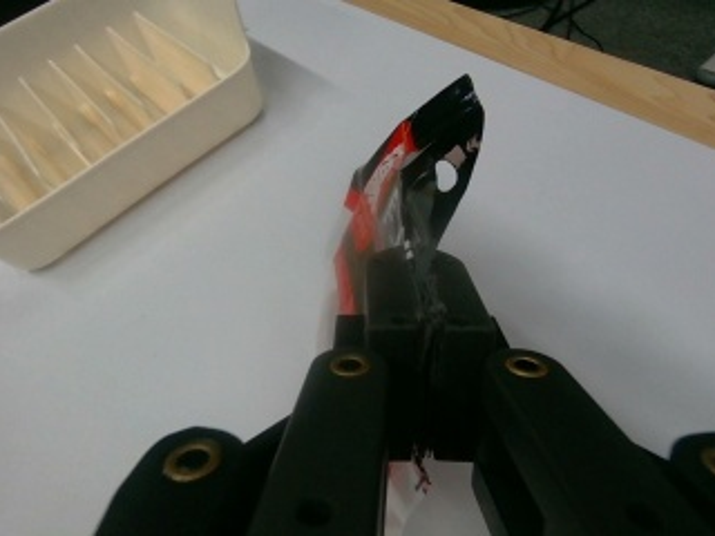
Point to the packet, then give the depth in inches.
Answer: 414,190, 4.6 inches
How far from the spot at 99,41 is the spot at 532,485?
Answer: The direct distance between the spot at 532,485 and the spot at 99,41 works out to 17.8 inches.
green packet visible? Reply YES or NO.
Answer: NO
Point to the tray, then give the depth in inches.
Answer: 56,123, 15.4 inches
